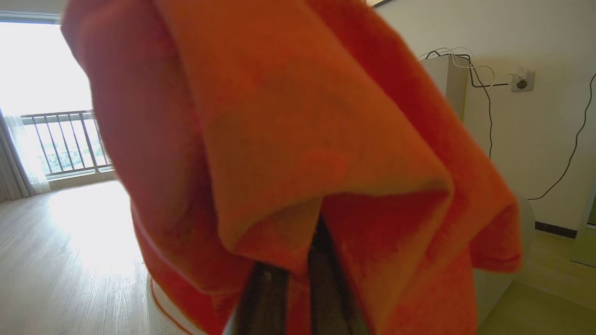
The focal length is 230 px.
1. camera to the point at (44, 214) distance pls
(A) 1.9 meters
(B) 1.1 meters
A
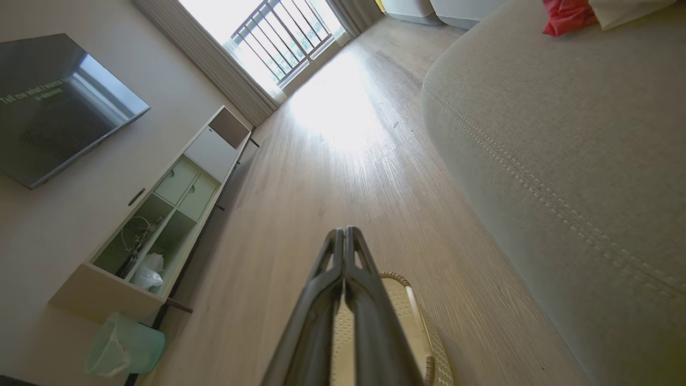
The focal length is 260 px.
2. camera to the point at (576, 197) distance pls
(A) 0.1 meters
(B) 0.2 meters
B
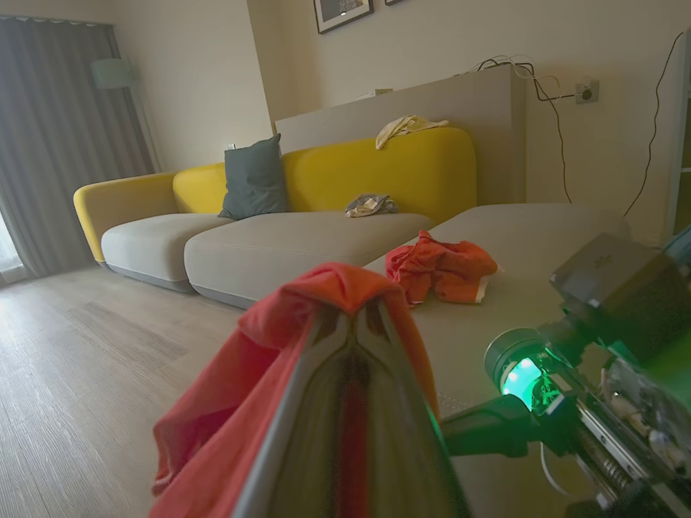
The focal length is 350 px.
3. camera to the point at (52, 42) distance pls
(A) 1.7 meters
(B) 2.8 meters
B
